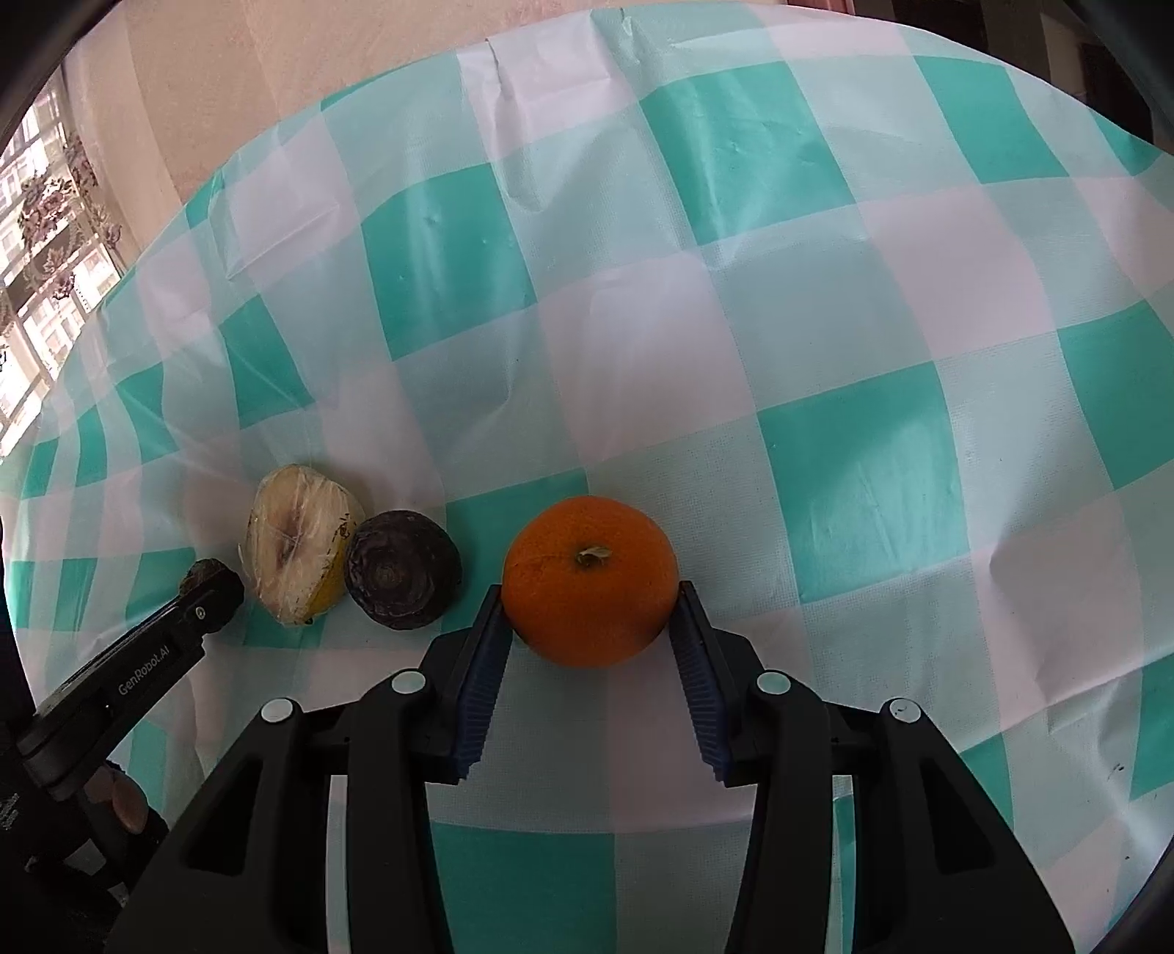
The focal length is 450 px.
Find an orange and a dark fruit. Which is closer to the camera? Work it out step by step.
Orange: pixel (588, 577), depth ≈ 9.6 cm
Dark fruit: pixel (401, 561), depth ≈ 13.4 cm
Compare the depths: 9.6 < 13.4
Answer: orange
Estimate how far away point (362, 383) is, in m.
0.157
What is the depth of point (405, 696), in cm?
6.6
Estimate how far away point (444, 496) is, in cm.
16.4
